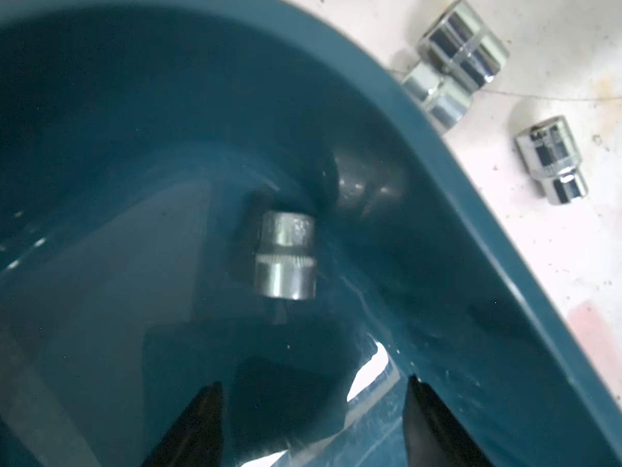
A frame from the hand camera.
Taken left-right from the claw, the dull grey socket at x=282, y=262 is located 10 millimetres to the left.
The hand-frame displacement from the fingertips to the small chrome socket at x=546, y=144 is 84 millimetres to the right, 51 millimetres up and 61 millimetres forward.
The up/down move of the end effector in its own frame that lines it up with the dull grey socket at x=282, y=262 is 30 millimetres up.
